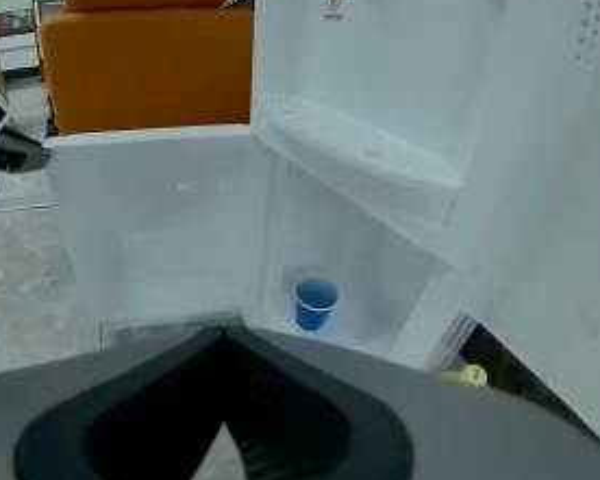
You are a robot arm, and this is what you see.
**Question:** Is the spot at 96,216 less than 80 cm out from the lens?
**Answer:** Yes

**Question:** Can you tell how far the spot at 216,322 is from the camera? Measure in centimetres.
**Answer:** Roughly 61.5 cm

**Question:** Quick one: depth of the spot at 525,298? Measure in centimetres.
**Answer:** Roughly 50.0 cm

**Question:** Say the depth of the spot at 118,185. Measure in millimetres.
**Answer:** Roughly 383 mm

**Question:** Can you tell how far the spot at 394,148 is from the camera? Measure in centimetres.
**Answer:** Roughly 25.5 cm

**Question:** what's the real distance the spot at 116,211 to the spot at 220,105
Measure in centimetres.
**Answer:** Roughly 71.0 cm

